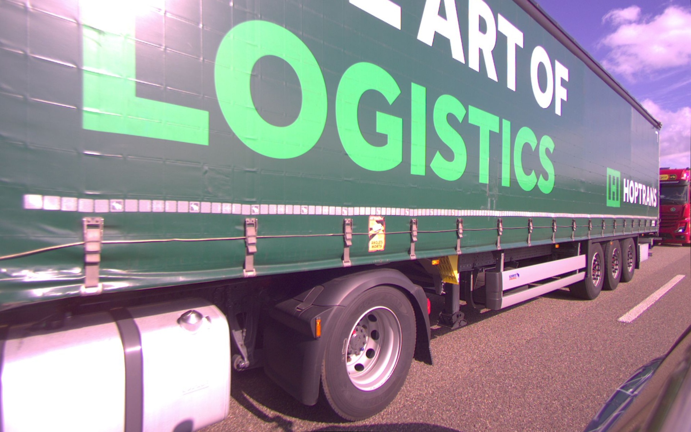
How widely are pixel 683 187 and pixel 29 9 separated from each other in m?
25.0

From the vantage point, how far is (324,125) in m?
2.26

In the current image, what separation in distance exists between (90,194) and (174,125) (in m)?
0.46

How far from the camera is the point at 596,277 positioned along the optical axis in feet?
20.8

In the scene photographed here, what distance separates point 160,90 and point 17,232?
0.77 meters

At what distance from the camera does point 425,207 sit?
279 centimetres

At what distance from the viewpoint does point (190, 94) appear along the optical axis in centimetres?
173

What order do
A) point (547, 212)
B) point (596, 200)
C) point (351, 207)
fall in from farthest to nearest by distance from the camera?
point (596, 200) → point (547, 212) → point (351, 207)

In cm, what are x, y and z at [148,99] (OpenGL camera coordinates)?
(-86, 48, -159)

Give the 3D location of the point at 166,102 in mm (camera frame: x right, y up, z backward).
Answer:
(-804, 487, -1645)

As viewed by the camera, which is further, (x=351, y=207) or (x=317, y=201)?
(x=351, y=207)

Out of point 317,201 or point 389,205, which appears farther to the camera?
point 389,205

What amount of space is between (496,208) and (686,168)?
20.7 m

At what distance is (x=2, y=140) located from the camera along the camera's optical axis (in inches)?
50.9

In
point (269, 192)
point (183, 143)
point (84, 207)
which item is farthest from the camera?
point (269, 192)

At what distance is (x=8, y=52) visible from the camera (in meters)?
1.29

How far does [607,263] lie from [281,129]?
23.9 ft

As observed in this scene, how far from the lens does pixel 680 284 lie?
24.6 ft

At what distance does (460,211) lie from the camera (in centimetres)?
317

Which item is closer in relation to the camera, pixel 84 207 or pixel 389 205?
pixel 84 207

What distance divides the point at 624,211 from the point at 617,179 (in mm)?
842

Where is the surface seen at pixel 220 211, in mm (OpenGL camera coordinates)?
(-611, 3, -1805)

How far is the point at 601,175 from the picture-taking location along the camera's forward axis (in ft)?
20.1
